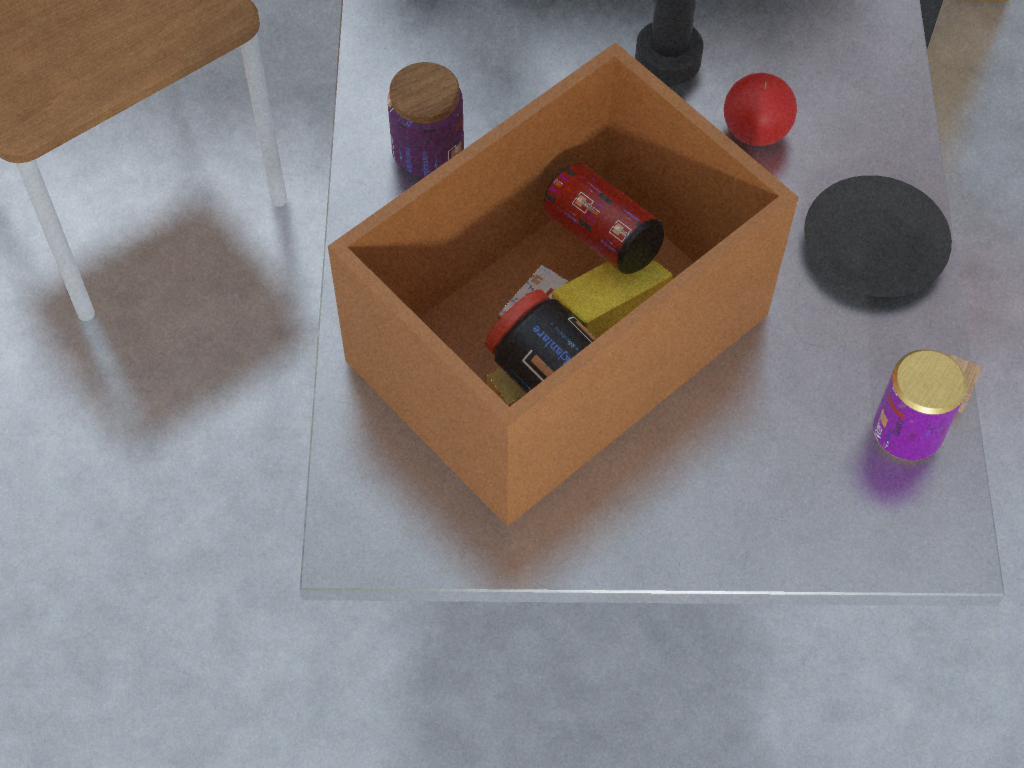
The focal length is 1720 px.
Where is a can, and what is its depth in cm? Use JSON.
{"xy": [919, 404], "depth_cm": 169.6}
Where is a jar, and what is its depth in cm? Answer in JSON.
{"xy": [425, 117], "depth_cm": 186.4}
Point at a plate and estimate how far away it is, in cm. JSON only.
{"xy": [878, 236], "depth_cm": 192.0}
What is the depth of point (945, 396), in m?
1.70
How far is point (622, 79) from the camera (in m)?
1.78
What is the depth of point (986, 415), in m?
2.76
